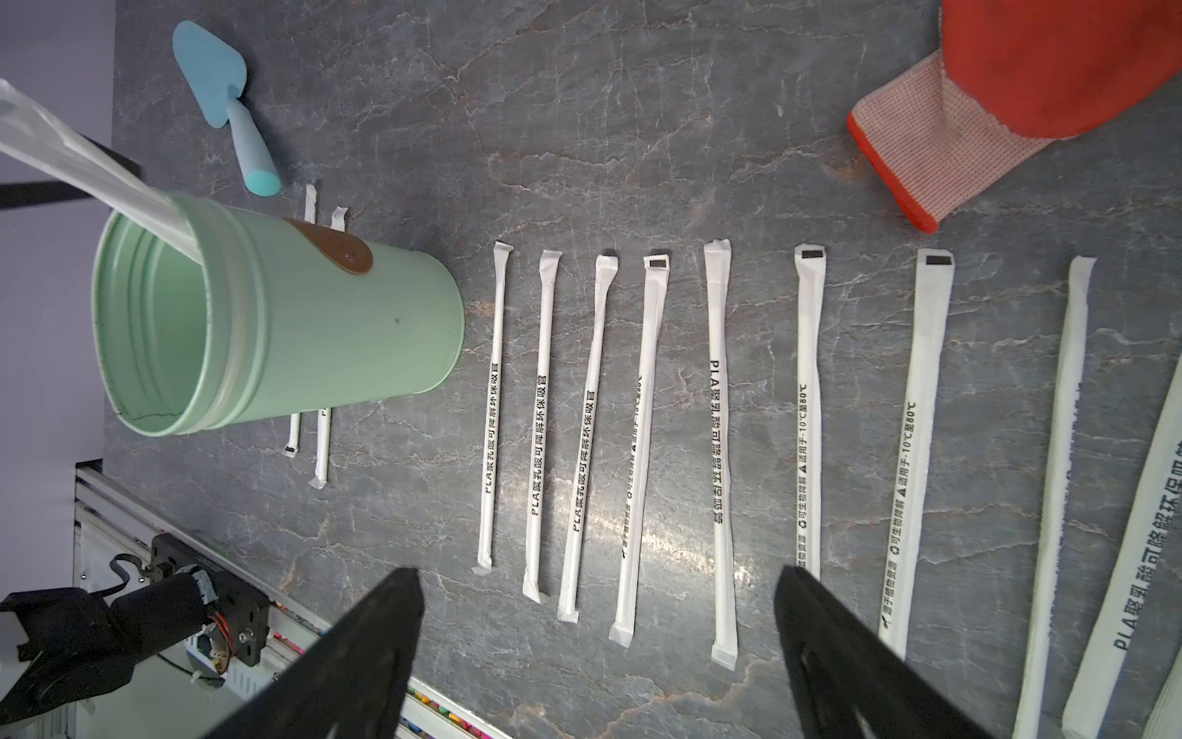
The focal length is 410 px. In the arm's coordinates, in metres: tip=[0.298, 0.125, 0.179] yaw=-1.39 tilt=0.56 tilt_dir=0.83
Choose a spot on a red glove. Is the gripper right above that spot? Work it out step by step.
Red glove: at (1036, 70)
Spot straight below the gripper: (694, 444)
Gap right in the picture ~ 0.146 m
Gap up in the picture ~ 0.167 m
Picture right, in the arm's axes = (cos(yaw), sin(yaw)) = (cos(-1.39), sin(-1.39)) = (0.180, -0.984)
Picture up, in the arm's axes = (-sin(yaw), cos(yaw)) = (0.984, 0.180)
Move = gap right * picture right + gap up * picture up = 0.146 * (0.180, -0.984) + 0.167 * (0.984, 0.180) = (0.191, -0.114) m
Target = tip + move = (0.298, 0.125) + (0.191, -0.114) = (0.489, 0.011) m
Distance to move = sqrt(0.191**2 + (-0.114)**2) = 0.222 m
Lined up (within 0.02 m)? 0.222 >= 0.02, so no
